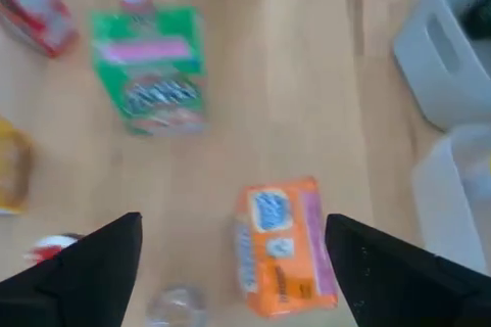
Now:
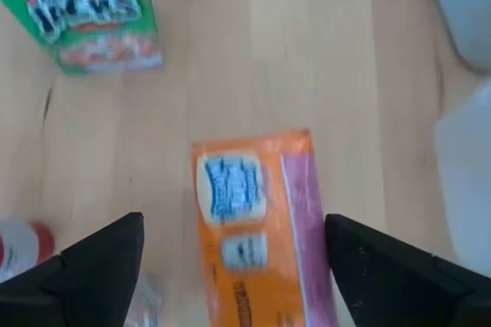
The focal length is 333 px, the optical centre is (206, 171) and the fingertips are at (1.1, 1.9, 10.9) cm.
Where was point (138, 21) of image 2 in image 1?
[191, 101]
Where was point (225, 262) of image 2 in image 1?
[268, 253]
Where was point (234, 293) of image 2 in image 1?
[275, 272]
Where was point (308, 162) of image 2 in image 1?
[316, 197]
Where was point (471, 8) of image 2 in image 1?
[427, 84]
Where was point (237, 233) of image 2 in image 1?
[276, 236]
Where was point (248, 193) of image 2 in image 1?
[281, 214]
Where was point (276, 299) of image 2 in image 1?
[299, 276]
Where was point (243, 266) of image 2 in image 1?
[279, 256]
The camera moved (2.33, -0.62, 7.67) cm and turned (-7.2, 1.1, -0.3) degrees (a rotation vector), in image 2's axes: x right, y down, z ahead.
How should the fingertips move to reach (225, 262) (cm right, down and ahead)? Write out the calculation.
Same point in image 1: (268, 253)
Lens distortion: small
Corrected for the turn = (268, 253) rotated by (7.2, -1.1, 0.3) degrees = (260, 210)
Shift in y = 210 − 262 = -52 px
Pixels from centre = 210 − 171 = 39 px
Depth = (focal length × move down − pixels from centre × move ahead) ÷ shift = (333 × (-0.62) − 39 × 7.67) ÷ (-52) = (-206.46 − 299.13) ÷ (-52) = -505.59 ÷ (-52) = 9.7 cm
Right of the camera = (x − centre x) × depth ÷ focal length = (225 − 206) × 9.7 ÷ 333 = 0.6 cm
Down from the camera = (y − centre y) × depth ÷ focal length = (262 − 171) × 9.7 ÷ 333 = 2.7 cm
Offset = (right, down, depth) − fingertips = (0.6, 2.7, 9.7) − (1.1, 1.9, 10.9) = (-0.5, 0.8, -1.2) cm
Between the fingers? yes
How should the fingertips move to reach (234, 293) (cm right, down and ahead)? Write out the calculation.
Same point in image 1: (275, 272)
Lens distortion: small
Corrected for the turn = (275, 272) rotated by (7.2, -1.1, 0.3) degrees = (266, 228)
Shift in y = 228 − 293 = -65 px
Pixels from centre = 228 − 171 = 57 px
Depth = (focal length × move down − pixels from centre × move ahead) ÷ shift = (333 × (-0.62) − 57 × 7.67) ÷ (-65) = (-206.46 − 437.19) ÷ (-65) = -643.65 ÷ (-65) = 9.9 cm
Right of the camera = (x − centre x) × depth ÷ focal length = (234 − 206) × 9.9 ÷ 333 = 0.8 cm
Down from the camera = (y − centre y) × depth ÷ focal length = (293 − 171) × 9.9 ÷ 333 = 3.6 cm
Offset = (right, down, depth) − fingertips = (0.8, 3.6, 9.9) − (1.1, 1.9, 10.9) = (-0.3, 1.7, -1.0) cm
Between the fingers? maybe
